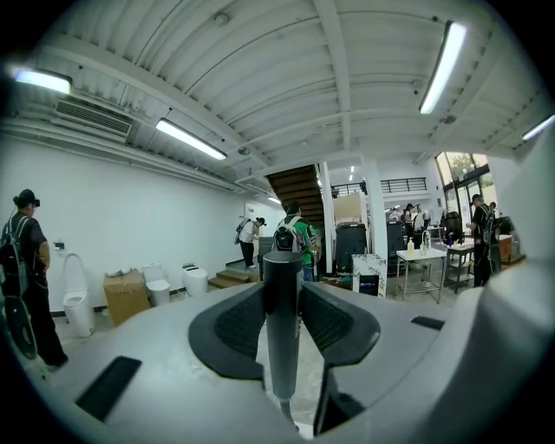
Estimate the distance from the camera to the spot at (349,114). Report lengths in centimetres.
129
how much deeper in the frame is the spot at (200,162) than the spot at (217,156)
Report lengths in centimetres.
63
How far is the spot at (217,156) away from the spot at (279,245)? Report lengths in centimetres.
176
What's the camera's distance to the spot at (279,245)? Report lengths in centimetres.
154
